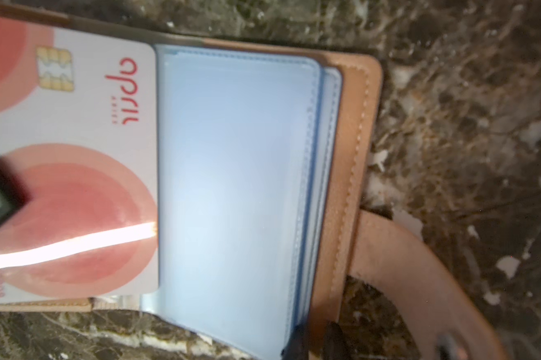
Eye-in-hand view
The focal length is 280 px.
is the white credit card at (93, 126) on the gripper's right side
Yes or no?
No

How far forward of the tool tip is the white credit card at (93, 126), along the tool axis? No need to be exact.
The white credit card at (93, 126): 2 centimetres.

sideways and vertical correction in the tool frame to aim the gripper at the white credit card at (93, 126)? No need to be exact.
It's 7 centimetres to the left and 6 centimetres up in the gripper's frame.

